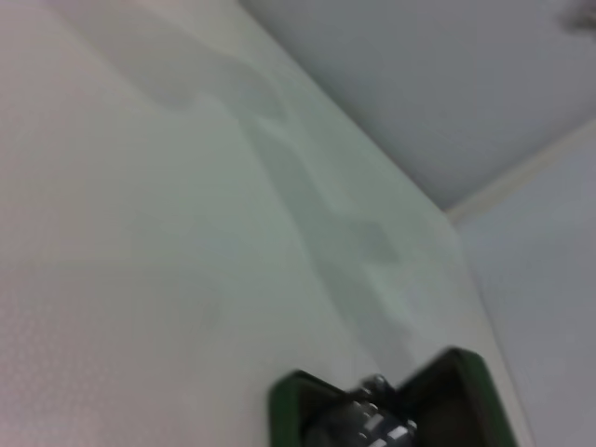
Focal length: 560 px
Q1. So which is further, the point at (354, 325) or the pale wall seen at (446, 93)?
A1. the pale wall seen at (446, 93)

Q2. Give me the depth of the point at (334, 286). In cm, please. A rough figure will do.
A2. 38 centimeters

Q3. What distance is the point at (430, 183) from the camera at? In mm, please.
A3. 698 millimeters

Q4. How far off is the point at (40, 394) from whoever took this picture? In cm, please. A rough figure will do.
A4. 18 centimeters

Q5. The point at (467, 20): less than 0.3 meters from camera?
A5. no

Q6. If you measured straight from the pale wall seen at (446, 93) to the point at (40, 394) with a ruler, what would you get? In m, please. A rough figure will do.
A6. 0.54 meters

